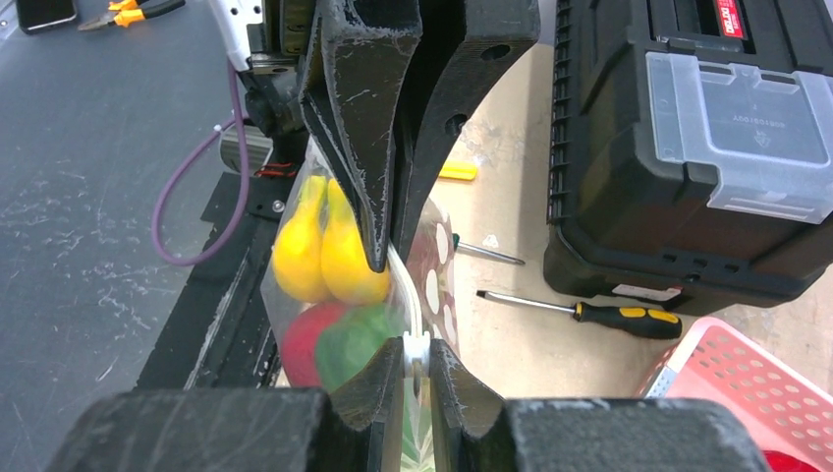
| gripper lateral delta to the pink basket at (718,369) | 27.3 centimetres to the right |
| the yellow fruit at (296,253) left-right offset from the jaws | 7.5 centimetres to the left |
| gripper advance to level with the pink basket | 12.0 centimetres |
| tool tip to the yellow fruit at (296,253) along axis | 10.6 centimetres |
